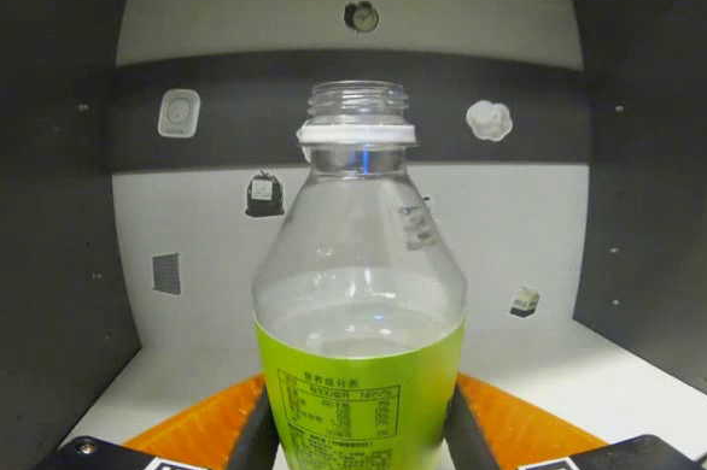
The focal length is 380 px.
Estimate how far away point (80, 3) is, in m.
0.20
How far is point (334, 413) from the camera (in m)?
0.09
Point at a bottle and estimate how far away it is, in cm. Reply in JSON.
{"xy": [356, 283], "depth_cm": 9.0}
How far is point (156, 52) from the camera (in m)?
0.29
